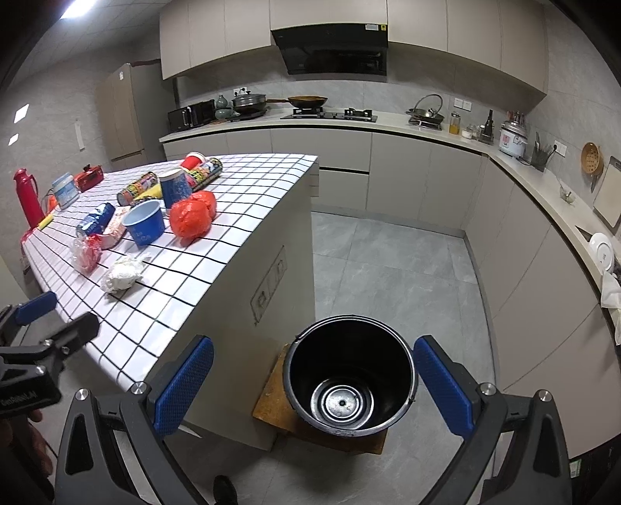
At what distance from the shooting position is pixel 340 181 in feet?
5.84

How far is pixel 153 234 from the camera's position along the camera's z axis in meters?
0.34

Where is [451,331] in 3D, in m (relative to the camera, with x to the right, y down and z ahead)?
(0.781, 0.361, 1.150)

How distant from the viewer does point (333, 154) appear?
1.63 m

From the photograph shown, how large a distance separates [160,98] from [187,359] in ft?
9.89

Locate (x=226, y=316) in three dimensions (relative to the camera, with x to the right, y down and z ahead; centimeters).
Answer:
(-13.7, 7.6, 35.6)

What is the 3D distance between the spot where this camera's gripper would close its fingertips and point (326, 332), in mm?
362

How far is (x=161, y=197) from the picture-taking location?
487mm

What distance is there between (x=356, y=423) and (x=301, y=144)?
1756 mm

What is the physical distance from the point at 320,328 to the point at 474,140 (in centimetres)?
195.3

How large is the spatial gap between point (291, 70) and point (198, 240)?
212.0 centimetres

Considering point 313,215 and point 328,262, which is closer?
point 328,262

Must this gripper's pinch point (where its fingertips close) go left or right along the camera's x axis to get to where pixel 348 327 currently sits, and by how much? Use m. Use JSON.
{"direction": "right", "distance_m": 0.072}

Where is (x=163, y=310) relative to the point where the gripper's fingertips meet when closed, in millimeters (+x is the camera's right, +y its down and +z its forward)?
(-182, 15, 117)

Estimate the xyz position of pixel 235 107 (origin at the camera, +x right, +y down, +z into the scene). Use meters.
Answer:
(-0.698, -1.452, 1.721)

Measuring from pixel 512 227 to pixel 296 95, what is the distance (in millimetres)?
2072

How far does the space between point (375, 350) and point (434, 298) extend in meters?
1.03

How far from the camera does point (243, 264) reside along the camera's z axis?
0.37 meters

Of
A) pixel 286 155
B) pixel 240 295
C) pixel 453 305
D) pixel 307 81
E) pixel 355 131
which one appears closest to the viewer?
pixel 240 295

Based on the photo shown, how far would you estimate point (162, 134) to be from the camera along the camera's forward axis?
1959 mm

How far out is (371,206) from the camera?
72.79 inches

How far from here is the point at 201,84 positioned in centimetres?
186.3

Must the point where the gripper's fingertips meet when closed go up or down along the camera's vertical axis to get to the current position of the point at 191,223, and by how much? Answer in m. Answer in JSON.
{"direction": "up", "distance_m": 0.104}

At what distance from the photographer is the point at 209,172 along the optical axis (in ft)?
1.62

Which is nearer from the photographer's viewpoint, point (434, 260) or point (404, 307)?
point (404, 307)

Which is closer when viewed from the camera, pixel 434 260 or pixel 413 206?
pixel 434 260

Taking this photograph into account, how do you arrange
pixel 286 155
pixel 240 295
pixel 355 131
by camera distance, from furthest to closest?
pixel 355 131 → pixel 286 155 → pixel 240 295
